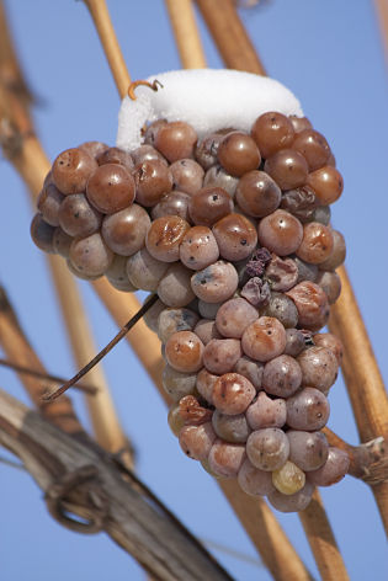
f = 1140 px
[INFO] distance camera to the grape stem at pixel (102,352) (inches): 13.0
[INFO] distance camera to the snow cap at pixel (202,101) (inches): 13.6
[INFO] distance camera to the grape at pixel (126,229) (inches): 12.8
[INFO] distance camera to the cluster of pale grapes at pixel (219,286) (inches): 12.4
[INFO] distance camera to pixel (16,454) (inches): 16.5
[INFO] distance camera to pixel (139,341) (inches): 16.3
